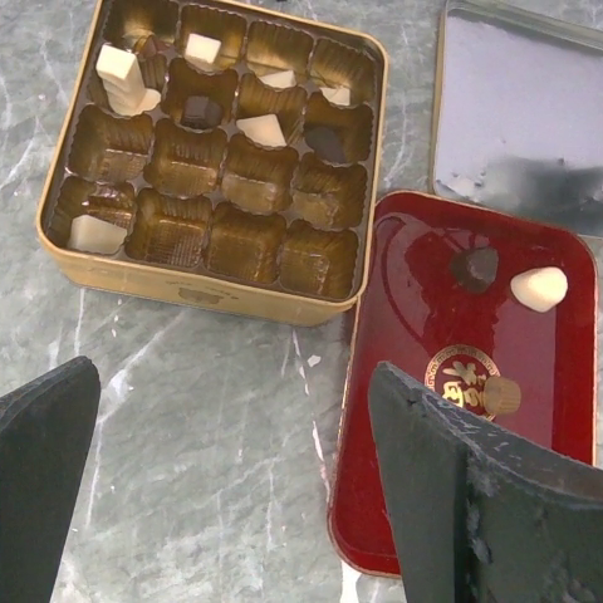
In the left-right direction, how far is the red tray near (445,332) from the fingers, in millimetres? 133 millimetres right
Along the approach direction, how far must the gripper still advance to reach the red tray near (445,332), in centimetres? 13.6 centimetres
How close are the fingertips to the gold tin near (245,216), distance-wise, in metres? 0.182 metres
